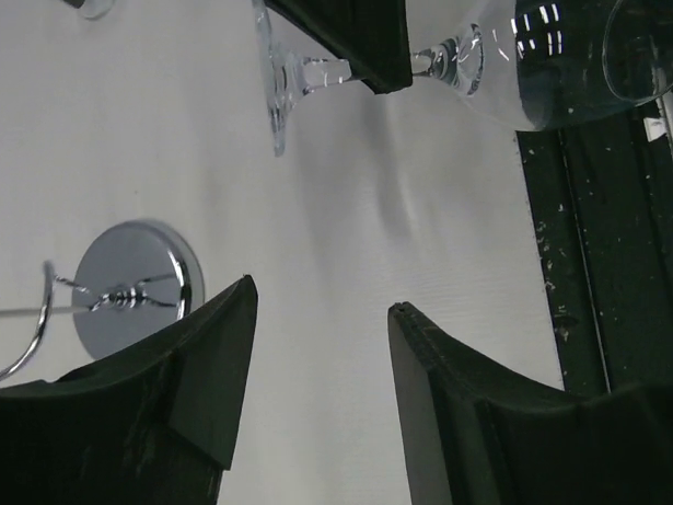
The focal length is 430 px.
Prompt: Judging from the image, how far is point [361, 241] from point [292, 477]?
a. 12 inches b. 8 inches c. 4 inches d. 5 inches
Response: b

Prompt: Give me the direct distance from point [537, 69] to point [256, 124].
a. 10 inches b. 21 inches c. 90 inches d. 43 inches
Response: a

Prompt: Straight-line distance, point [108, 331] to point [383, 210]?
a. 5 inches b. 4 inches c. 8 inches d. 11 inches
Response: d

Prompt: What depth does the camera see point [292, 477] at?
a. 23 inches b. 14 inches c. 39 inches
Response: b

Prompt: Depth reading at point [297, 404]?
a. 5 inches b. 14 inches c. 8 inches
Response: b

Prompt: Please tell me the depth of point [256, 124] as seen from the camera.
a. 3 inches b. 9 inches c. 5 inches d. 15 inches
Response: d

